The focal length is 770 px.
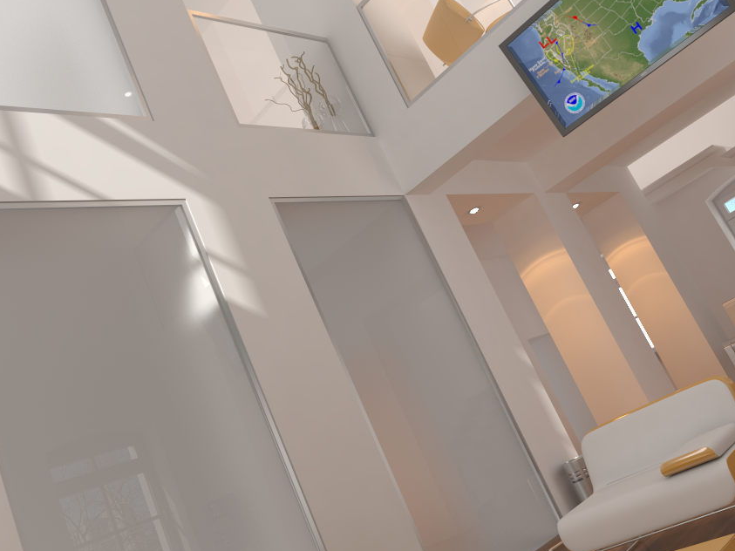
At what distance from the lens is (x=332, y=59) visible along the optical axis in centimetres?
697

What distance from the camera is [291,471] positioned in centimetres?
447

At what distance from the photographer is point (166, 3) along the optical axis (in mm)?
5777

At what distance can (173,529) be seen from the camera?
3852 mm

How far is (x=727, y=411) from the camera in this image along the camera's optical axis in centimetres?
393

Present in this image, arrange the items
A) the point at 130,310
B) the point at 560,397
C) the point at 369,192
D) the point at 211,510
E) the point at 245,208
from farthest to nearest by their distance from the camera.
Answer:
the point at 560,397 > the point at 369,192 > the point at 245,208 > the point at 130,310 > the point at 211,510

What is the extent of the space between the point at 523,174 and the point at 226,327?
468 cm

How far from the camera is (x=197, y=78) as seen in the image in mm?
5595

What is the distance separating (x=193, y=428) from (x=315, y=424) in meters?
0.83

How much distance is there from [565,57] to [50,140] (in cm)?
342

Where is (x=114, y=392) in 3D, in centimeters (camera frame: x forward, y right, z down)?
(400, -130, 60)

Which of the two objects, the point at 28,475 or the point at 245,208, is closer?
the point at 28,475

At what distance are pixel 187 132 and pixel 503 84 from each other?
2406mm

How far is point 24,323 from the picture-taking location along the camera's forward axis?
3864 millimetres

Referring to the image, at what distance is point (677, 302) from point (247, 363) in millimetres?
6773

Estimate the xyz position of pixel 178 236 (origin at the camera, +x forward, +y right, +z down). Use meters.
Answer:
(4.78, -1.17, -0.24)

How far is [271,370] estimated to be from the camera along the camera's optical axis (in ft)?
15.5

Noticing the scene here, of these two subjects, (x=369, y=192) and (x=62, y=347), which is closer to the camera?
(x=62, y=347)

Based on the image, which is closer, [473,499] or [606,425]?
[606,425]

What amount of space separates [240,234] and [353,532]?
2.01 metres

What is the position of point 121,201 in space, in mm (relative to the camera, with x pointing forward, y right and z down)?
(4612, -1465, -439)

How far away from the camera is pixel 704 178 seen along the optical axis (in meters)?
11.1

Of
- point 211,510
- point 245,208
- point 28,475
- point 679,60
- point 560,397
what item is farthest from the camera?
point 560,397
